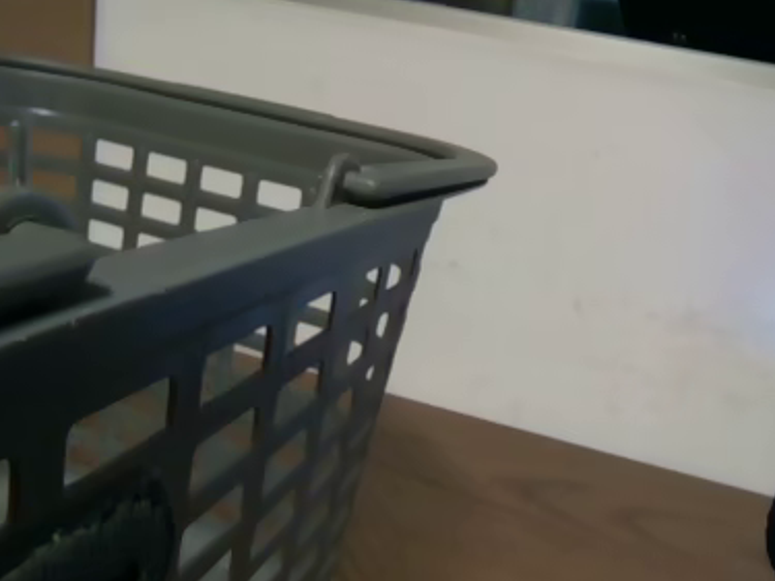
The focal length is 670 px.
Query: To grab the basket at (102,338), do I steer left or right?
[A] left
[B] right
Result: [A] left
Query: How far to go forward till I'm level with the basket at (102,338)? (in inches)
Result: 0.2in
